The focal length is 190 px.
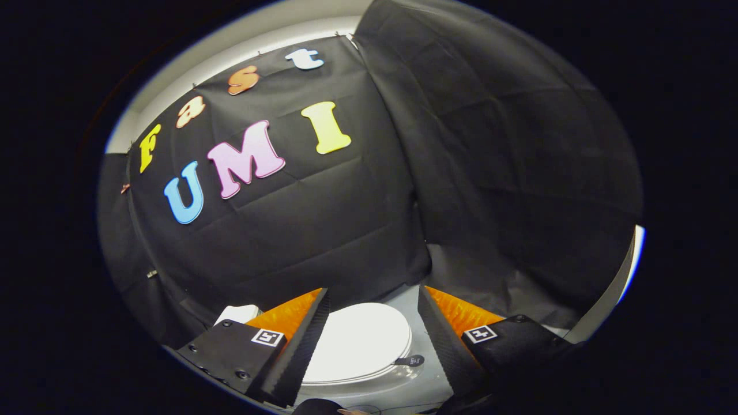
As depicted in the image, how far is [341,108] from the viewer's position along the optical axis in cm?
80.6

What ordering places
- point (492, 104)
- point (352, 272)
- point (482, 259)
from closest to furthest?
point (492, 104), point (482, 259), point (352, 272)

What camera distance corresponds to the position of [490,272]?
75.8 centimetres

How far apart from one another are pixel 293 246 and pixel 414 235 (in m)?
0.662

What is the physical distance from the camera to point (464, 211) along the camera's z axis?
2.553 feet

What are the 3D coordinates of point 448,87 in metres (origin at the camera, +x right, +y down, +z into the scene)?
(0.290, -0.570, 0.527)

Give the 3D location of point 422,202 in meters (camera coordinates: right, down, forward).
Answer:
(0.257, -0.080, 0.975)

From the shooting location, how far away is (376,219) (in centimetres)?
93.9

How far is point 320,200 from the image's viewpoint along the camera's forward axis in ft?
2.736

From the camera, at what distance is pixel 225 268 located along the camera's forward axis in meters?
0.746

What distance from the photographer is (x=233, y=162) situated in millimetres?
694

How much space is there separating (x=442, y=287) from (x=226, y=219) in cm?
127.4

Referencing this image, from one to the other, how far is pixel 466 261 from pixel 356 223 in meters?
0.614

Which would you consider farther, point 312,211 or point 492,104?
point 312,211

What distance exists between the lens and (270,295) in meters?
0.840

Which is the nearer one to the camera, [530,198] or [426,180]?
[530,198]

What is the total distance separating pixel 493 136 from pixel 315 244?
2.974 ft

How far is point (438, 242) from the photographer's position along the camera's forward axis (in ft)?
3.400

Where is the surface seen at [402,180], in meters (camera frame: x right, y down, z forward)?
(0.144, -0.208, 0.955)

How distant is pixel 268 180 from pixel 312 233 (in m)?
0.349

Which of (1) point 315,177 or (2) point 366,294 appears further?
(2) point 366,294

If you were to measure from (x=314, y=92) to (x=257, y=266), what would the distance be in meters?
1.084

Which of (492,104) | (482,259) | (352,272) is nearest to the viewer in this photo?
(492,104)
